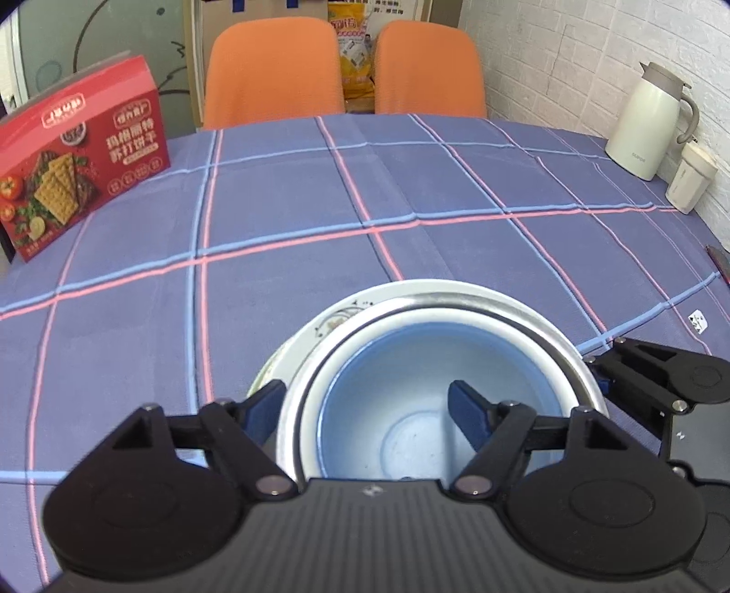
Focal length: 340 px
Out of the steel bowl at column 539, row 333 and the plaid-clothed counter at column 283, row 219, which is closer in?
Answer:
The steel bowl is in front.
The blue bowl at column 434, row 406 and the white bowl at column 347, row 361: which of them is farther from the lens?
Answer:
the blue bowl
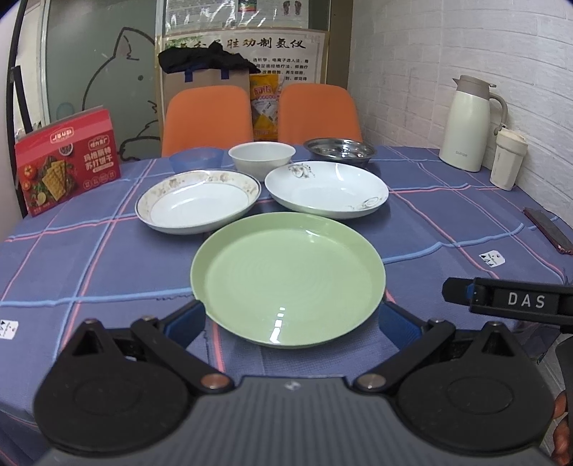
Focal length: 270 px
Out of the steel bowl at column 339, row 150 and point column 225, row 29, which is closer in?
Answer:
The steel bowl at column 339, row 150 is in front.
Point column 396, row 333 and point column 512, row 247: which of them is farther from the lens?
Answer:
point column 512, row 247
